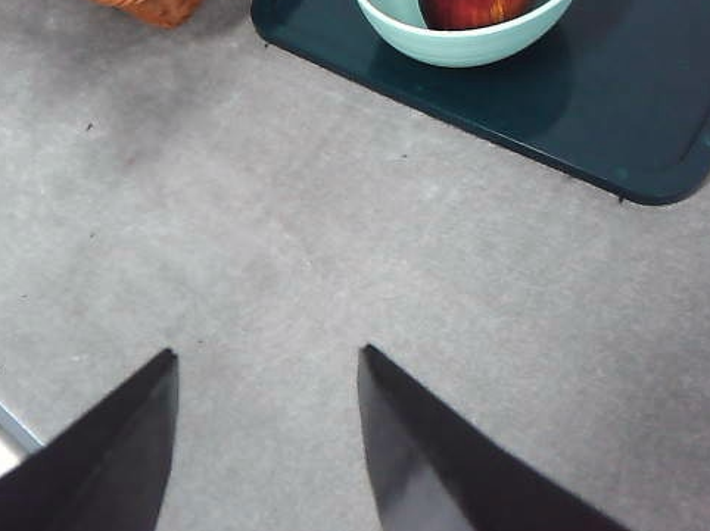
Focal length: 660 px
Query: Based on the image, should the gripper go right or left to line up with the dark tray seen at 651,78?
Result: Right.
Query: Should the gripper move down or up in the image to line up with the dark tray seen at 651,78?
Result: Up.
Query: Suppose the gripper extends 37 cm forward. Do the fingertips end up short of the point level with the dark tray seen at 651,78?
Result: No.
